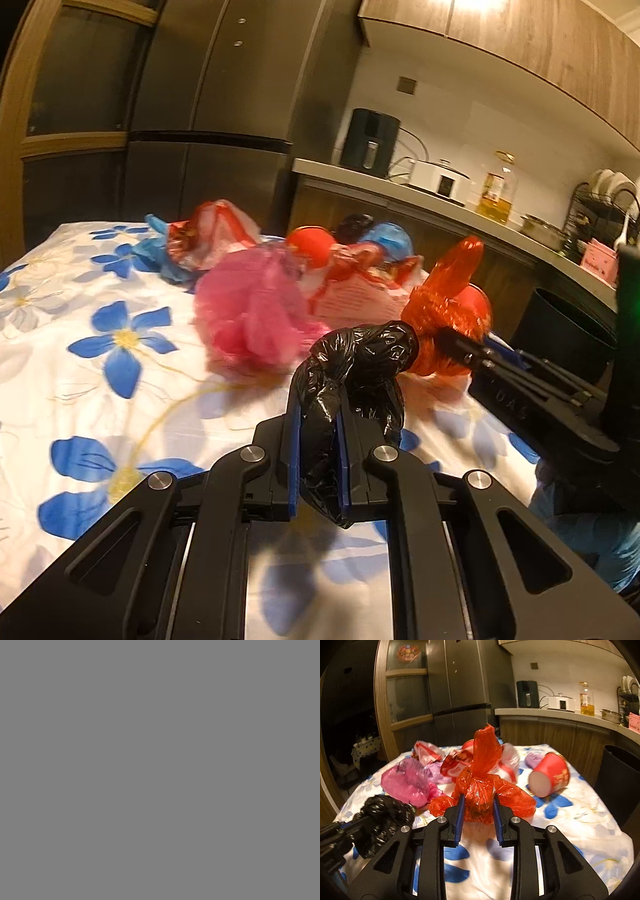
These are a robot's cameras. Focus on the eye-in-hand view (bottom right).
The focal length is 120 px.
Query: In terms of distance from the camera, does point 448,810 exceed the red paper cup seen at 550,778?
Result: Nope
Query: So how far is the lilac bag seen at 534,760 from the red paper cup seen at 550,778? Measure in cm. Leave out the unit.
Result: 12.2
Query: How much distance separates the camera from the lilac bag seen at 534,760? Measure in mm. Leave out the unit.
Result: 288
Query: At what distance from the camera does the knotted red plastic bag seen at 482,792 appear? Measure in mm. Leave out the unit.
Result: 116
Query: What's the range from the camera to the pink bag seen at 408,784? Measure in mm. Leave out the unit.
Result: 165
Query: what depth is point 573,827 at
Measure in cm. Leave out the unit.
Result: 12.8
